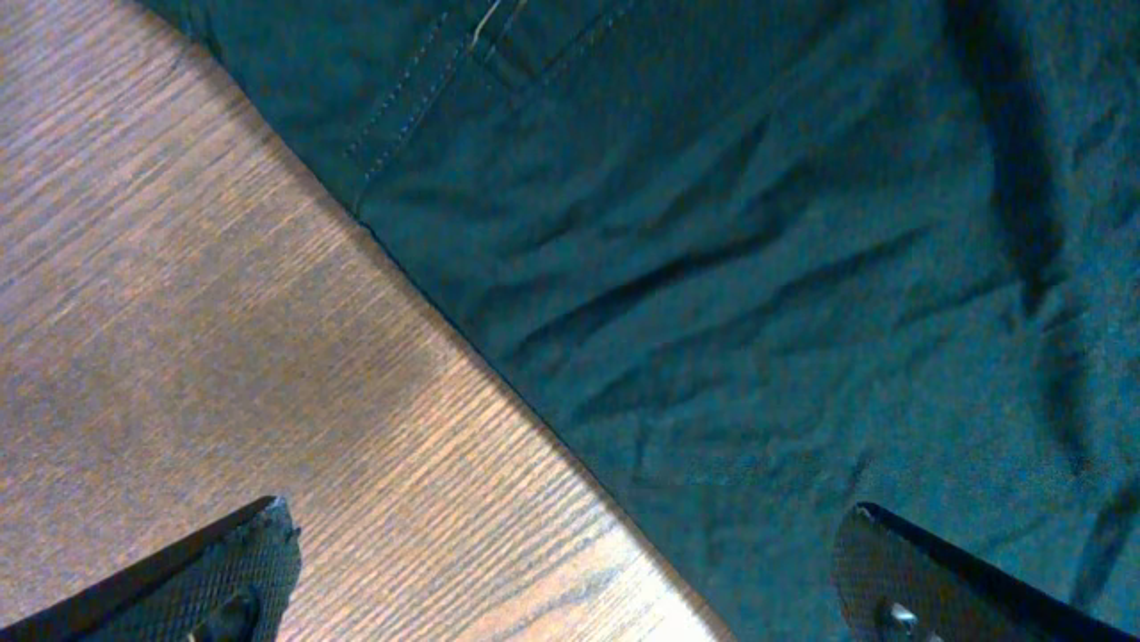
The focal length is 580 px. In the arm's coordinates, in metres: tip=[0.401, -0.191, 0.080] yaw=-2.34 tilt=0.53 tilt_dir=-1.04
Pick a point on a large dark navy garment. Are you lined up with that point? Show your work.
Large dark navy garment: pixel (757, 214)
Going straight down, the gripper lands at: (521, 450)
Offset right in the picture ≈ 0.083 m
Offset up in the picture ≈ 0.081 m
Picture right, in the arm's axes = (cos(yaw), sin(yaw)) = (cos(-2.34), sin(-2.34)) = (-0.696, -0.718)
Picture up, in the arm's axes = (-sin(yaw), cos(yaw)) = (0.718, -0.696)
Move = offset right × picture right + offset up × picture up = 0.083 × (-0.696, -0.718) + 0.081 × (0.718, -0.696) = (0.000, -0.116) m
Target = tip + move = (0.401, -0.191) + (0.000, -0.116) = (0.401, -0.307) m
Distance to move = √(0.000² + (-0.116)²) = 0.116 m
Lined up (within 0.02 m)? 0.116 ≥ 0.02, so no
